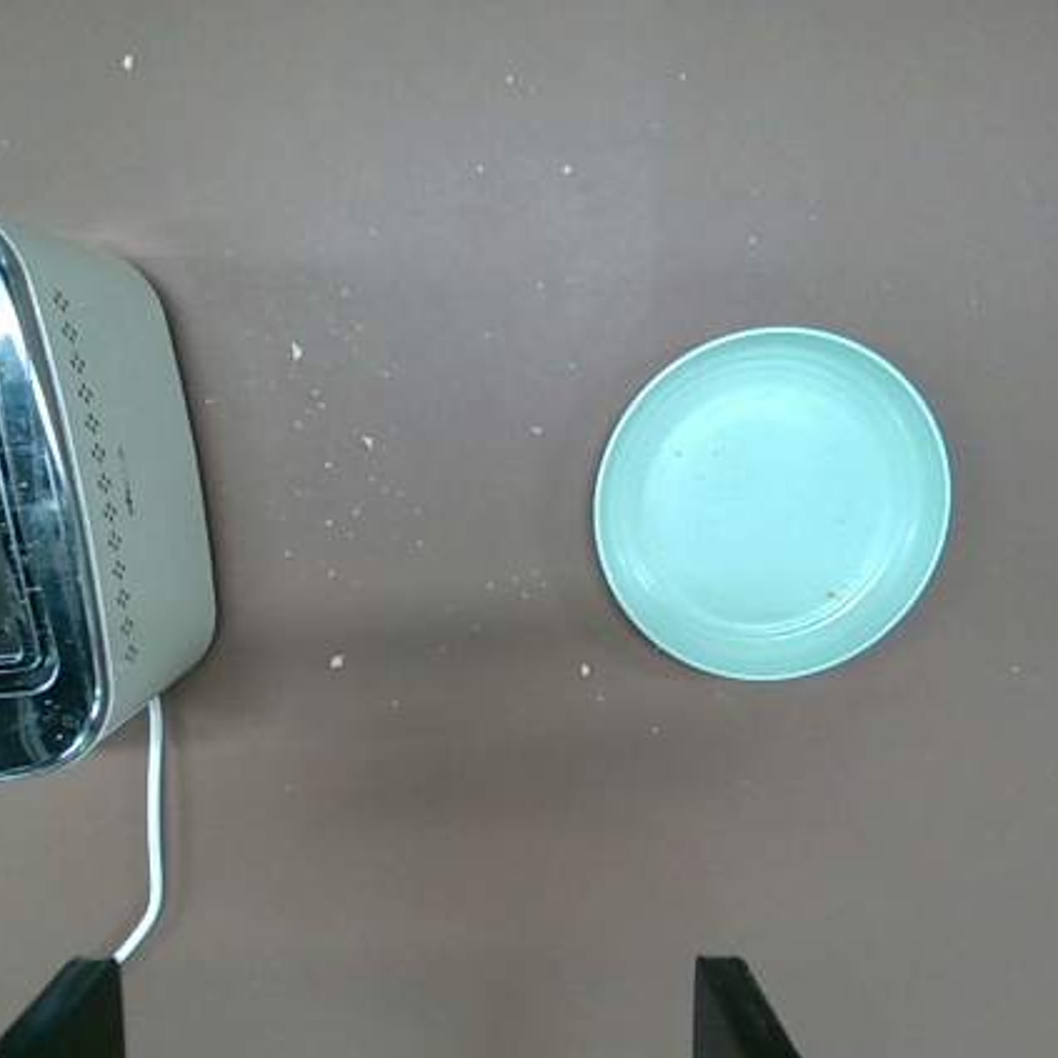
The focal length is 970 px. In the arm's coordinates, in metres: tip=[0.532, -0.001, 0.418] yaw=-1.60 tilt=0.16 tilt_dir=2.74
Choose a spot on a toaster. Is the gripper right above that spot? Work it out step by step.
Toaster: at (1, 356)
Spot straight below the gripper: (499, 544)
Offset right in the image: about -0.191 m
Offset up in the image: about 0.109 m
Image right, in the arm's axes = (cos(yaw), sin(yaw)) = (cos(-1.60), sin(-1.60)) = (-0.029, -1.000)
Image up, in the arm's axes = (-sin(yaw), cos(yaw)) = (1.000, -0.029)
Move = offset right * image right + offset up * image up = -0.191 * (-0.029, -1.000) + 0.109 * (1.000, -0.029) = (0.115, 0.188) m
Target = tip + move = (0.532, -0.001) + (0.115, 0.188) = (0.647, 0.187) m
Distance to move = sqrt(0.115^2 + 0.188^2) = 0.220 m
Lined up (within 0.02 m)? 0.220 >= 0.02, so no
